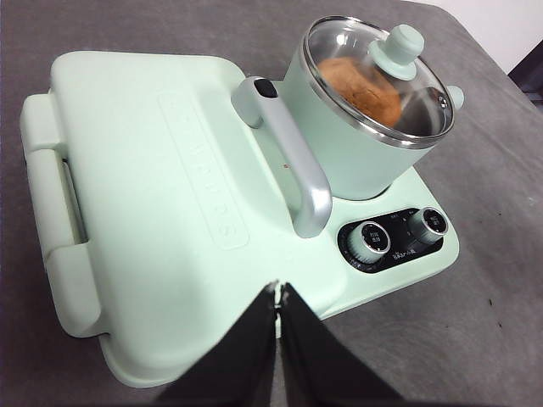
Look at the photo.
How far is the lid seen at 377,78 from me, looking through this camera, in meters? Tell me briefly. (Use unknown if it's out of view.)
0.346 meters, roughly.
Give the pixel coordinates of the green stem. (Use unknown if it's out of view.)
unknown
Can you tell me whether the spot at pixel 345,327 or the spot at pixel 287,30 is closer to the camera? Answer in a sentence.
The spot at pixel 345,327 is nearer.
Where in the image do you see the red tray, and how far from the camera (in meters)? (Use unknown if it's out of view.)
unknown
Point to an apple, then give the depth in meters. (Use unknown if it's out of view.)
unknown
